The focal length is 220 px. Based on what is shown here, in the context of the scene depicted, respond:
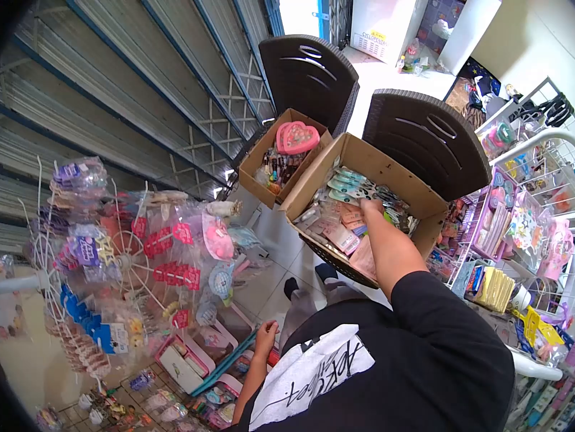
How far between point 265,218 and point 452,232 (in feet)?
3.50

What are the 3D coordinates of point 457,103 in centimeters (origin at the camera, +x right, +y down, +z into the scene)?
(142.3, -95.5, 127.0)

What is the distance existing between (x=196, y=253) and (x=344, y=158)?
59.8cm

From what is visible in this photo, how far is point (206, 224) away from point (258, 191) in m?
0.34

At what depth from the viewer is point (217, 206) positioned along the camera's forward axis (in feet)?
2.34

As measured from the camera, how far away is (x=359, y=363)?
8.26 inches

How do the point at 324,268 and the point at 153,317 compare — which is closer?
the point at 153,317

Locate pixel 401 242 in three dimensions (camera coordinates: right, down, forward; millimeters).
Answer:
(213, 50, 376)

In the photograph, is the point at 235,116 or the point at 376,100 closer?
the point at 376,100

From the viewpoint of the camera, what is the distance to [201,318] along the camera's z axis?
0.46 meters

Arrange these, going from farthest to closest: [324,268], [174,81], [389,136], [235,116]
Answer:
[324,268], [235,116], [174,81], [389,136]

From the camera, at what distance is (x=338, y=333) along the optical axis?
0.35 meters

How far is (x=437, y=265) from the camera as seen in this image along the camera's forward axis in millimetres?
783

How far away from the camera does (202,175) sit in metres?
1.15

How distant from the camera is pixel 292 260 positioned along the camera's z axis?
54.62 inches

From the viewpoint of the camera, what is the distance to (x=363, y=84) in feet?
4.94

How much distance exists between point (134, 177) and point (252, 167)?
19.96 inches

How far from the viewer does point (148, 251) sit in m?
0.41

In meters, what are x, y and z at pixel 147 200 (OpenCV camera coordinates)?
(-0.322, -0.034, 0.433)

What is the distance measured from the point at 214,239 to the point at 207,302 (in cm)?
15.8

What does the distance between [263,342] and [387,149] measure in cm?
67.9

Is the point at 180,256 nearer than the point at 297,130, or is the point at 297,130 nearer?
the point at 180,256

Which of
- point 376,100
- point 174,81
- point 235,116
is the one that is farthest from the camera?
point 235,116
